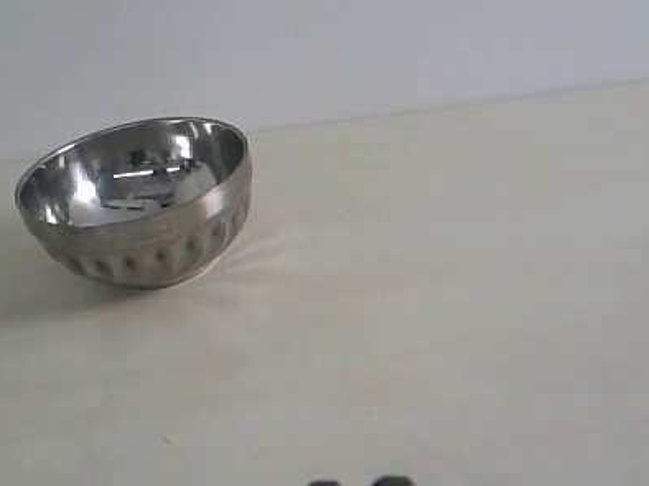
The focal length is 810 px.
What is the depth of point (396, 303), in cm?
45.3
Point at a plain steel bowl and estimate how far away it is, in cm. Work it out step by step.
Pixel: (121, 234)
Opposite edges: (32, 233), (251, 178)
Size in pixels = sqrt((251 - 32)^2 + (233 - 178)^2) = 226 px
Actual size ≈ 12.1 cm
Distance from the camera = focal length * actual size / size in pixels = 810 * 12.1 / 226 = 43.4 cm
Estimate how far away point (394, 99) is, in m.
0.66
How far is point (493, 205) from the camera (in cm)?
52.9
